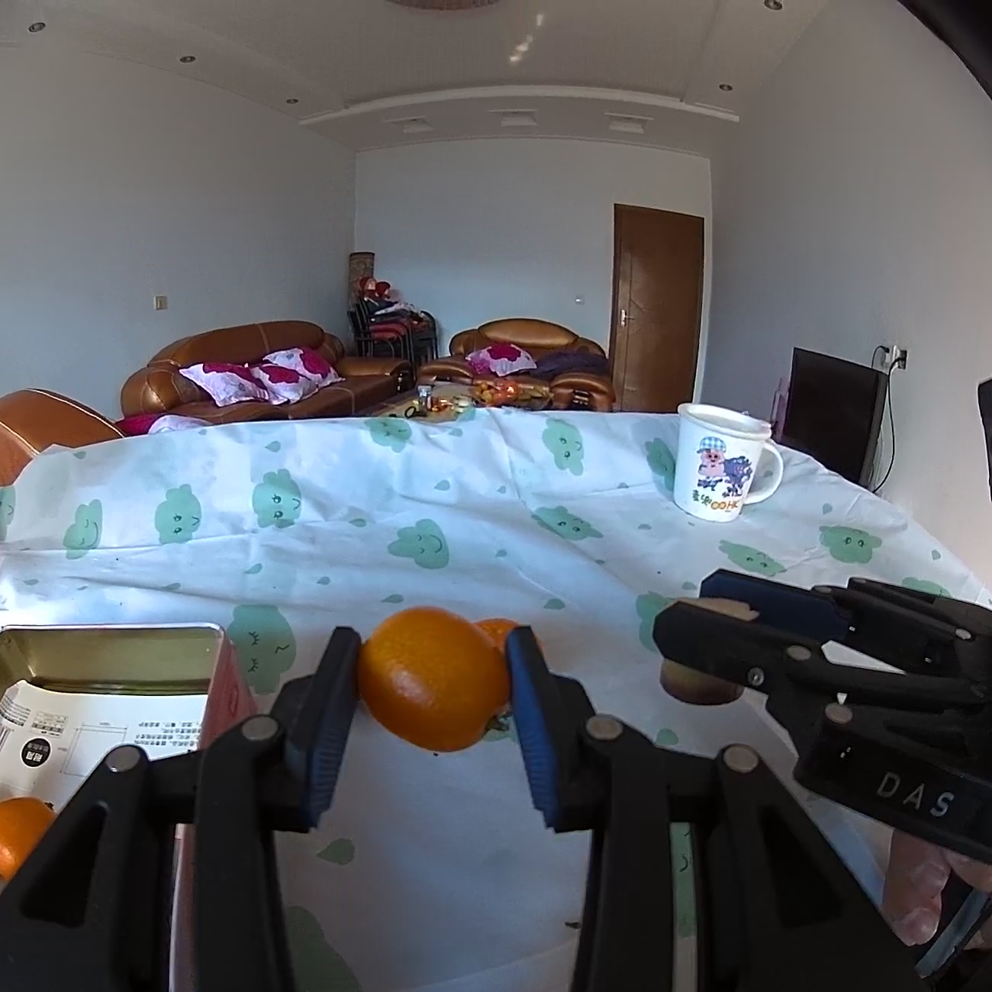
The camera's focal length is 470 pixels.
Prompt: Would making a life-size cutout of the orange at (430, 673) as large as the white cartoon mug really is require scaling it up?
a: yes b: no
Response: a

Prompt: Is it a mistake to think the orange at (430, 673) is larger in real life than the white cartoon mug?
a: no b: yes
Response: b

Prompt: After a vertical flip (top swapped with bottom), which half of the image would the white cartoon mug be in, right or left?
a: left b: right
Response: b

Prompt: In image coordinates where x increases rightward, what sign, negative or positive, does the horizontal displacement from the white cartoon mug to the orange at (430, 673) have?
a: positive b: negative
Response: b

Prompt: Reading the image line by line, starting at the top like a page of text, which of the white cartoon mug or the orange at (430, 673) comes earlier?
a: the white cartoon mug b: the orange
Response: a

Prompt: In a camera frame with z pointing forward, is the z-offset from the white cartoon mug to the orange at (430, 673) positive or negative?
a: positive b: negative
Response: b

